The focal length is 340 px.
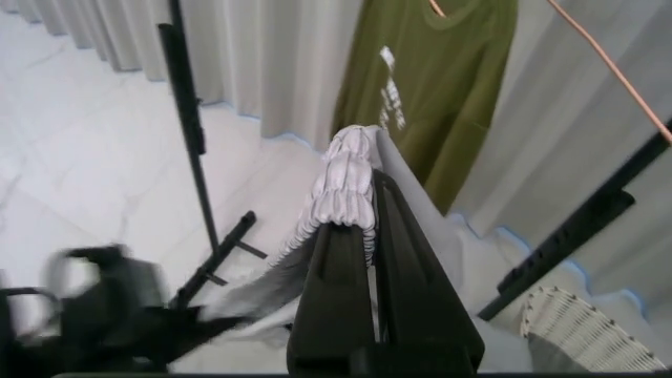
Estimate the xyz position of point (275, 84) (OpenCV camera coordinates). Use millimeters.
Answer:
(-226, -419, 1358)

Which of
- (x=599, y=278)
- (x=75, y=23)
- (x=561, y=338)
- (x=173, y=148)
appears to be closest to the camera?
(x=561, y=338)

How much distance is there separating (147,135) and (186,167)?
26.7cm

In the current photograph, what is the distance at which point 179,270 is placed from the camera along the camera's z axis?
106.4 centimetres

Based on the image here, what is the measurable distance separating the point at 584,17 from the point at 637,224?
0.674 meters

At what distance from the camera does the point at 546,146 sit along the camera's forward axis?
0.979 metres

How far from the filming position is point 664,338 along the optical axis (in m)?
1.134

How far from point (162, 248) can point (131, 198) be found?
257 millimetres

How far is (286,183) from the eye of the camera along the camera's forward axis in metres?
1.367

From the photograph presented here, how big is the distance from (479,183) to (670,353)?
82.3cm

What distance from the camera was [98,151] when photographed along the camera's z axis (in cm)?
135.0

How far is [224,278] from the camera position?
106.5 centimetres

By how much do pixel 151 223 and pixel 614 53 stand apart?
1.410 metres

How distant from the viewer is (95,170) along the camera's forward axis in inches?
50.69

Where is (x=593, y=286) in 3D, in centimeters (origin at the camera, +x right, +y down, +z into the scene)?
(93.9, 34.8, 120.1)

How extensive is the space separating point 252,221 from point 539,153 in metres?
0.944

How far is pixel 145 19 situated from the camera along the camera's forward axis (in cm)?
144.8

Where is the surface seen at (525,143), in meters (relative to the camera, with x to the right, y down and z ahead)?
(0.585, -0.139, 1.019)

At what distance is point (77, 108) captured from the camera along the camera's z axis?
1.501 metres

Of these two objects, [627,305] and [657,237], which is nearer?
[657,237]

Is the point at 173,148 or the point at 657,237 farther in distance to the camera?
the point at 173,148

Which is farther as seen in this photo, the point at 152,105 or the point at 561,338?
the point at 152,105

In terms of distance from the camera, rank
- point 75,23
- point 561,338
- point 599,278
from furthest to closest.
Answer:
point 75,23
point 599,278
point 561,338
